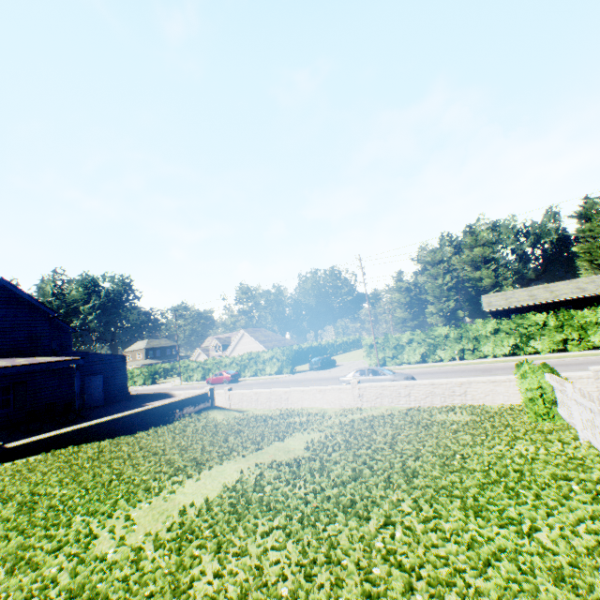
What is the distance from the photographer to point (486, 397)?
13289 millimetres

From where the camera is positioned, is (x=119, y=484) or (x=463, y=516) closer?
(x=463, y=516)

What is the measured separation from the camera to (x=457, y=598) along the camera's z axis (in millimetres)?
3230

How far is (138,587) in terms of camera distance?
367cm

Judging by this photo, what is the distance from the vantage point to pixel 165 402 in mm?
16578

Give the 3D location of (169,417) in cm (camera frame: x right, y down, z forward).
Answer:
(-722, 650, 1656)

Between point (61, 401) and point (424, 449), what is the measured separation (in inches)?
942

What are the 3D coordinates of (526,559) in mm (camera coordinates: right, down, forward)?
(2666, 3053, 3533)

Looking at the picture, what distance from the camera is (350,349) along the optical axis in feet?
244

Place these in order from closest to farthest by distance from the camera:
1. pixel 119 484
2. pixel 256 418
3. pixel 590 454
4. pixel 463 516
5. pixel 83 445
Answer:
pixel 463 516, pixel 590 454, pixel 119 484, pixel 83 445, pixel 256 418

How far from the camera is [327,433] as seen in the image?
35.7 feet

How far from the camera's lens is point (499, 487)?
524cm

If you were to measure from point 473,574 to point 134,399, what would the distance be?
24462 mm

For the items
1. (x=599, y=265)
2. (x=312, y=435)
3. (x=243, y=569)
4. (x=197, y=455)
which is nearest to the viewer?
(x=243, y=569)

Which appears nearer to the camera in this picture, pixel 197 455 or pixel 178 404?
pixel 197 455

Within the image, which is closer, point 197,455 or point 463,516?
point 463,516

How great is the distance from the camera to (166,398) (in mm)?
20469

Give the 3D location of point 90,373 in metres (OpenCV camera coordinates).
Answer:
(-15.77, 5.54, 22.58)

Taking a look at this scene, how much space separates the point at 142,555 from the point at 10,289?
22.7 m

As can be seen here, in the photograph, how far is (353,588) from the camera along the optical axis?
336 centimetres

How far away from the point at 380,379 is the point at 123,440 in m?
14.1

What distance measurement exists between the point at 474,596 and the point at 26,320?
2637 cm

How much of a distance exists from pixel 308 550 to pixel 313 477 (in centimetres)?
248
